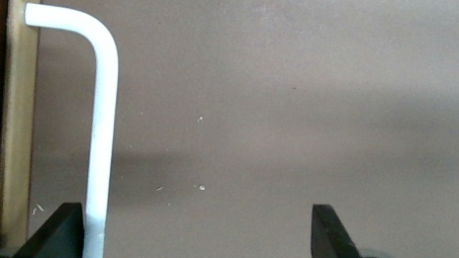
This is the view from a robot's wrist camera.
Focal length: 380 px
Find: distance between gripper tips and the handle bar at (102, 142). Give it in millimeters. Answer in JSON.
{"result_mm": 62}
